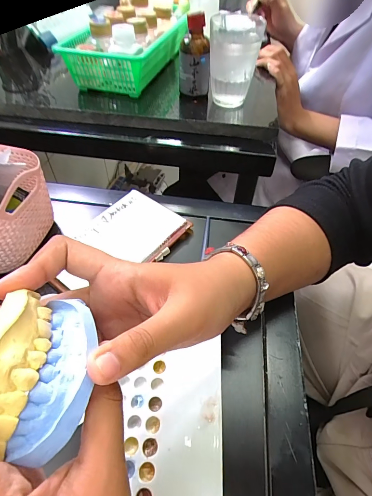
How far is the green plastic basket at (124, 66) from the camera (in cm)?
46.6
